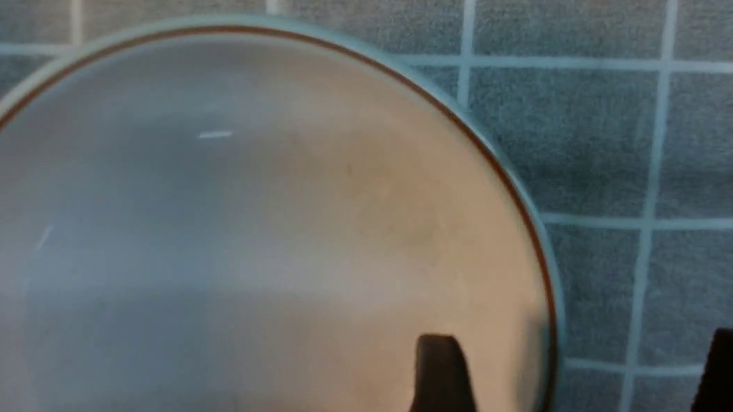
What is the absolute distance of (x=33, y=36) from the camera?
153 mm

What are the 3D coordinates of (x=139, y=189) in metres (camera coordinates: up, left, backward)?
(0.004, 0.058, -0.160)

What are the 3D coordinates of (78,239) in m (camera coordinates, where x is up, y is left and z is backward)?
(-0.009, 0.074, -0.162)

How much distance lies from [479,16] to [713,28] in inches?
2.16

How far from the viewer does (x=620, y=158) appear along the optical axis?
0.158 metres

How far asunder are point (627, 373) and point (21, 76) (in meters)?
0.172

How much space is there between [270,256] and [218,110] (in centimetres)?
3.9

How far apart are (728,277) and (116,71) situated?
16.0cm

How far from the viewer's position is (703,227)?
162mm

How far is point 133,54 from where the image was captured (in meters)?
0.151

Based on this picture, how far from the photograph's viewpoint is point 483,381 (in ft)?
0.550

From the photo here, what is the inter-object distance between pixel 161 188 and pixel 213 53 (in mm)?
36

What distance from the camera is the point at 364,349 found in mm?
168

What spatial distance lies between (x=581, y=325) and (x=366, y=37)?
92mm

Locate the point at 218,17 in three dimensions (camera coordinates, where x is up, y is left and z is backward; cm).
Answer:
(4.5, 3.5, -15.1)

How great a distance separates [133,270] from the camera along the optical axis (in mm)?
164

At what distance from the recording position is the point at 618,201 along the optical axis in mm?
160

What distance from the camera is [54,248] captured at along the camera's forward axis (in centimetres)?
16.2
